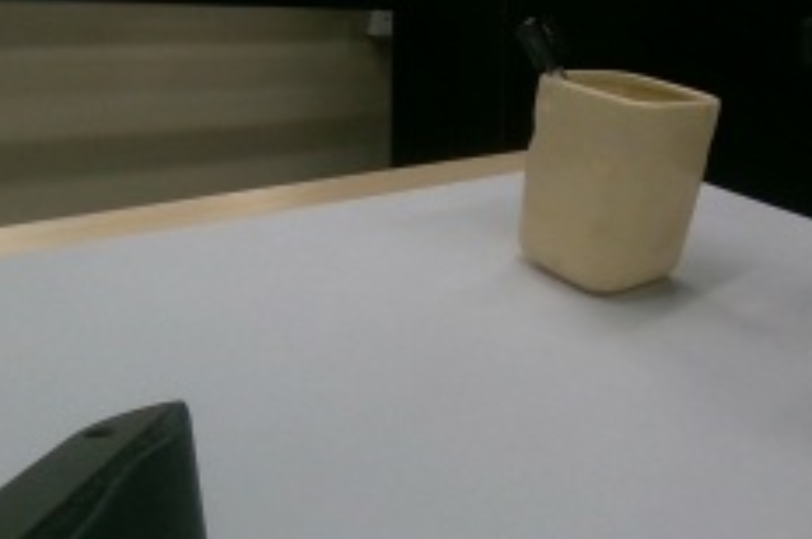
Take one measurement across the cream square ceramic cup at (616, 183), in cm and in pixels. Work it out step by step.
Actual span ≈ 9.8 cm
Edge pixels: (526, 166), (694, 199)
Apparent span = √((694 − 526)² + (199 − 166)²) = 171 px
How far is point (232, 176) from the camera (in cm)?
167.8
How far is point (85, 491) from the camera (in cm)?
7.2
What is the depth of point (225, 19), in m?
1.518
